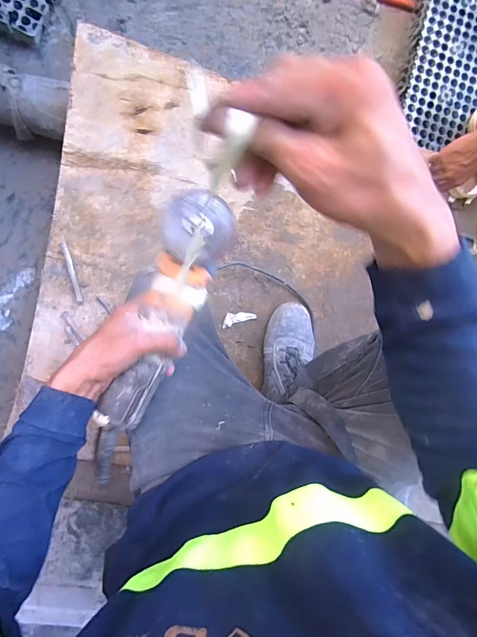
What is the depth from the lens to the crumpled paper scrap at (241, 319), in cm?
78.5
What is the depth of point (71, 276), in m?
0.715
